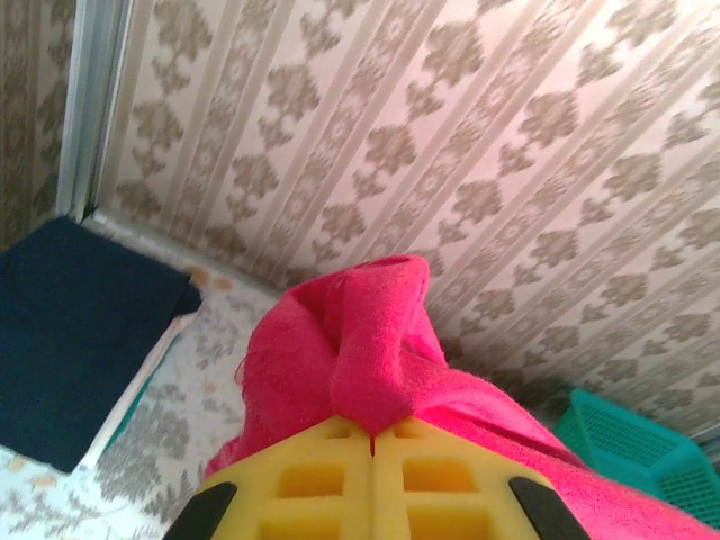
Now determine: the surface at (581, 105) or the folded dark navy t-shirt at (78, 339), which is farther from the camera?

the surface at (581, 105)

Tell me how far into the scene the surface at (147, 138) sits, measured from the camera.

60 cm

What is the Euclidean distance between the folded dark navy t-shirt at (78, 339) and the surface at (0, 326)?

6 cm

